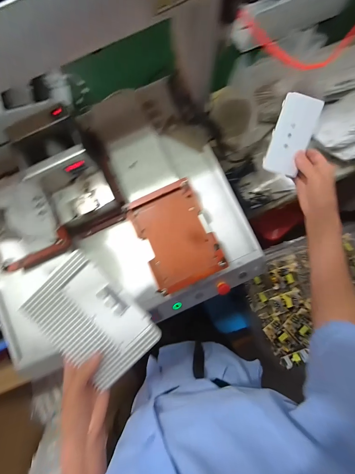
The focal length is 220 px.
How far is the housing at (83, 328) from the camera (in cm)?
33.0
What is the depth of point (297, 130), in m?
0.407
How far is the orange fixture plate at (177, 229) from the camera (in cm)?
48.1
